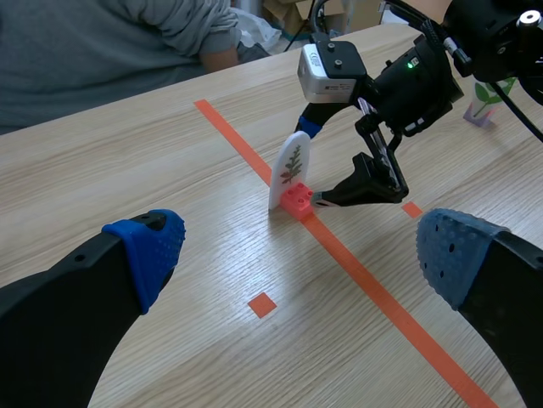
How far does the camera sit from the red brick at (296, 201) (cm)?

Around 37.6 cm

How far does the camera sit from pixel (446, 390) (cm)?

Around 28.2 cm

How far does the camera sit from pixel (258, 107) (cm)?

Around 51.3 cm

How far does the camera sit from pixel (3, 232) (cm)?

Around 35.9 cm

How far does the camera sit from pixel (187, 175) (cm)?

Around 42.1 cm

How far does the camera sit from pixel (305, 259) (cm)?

Around 35.5 cm

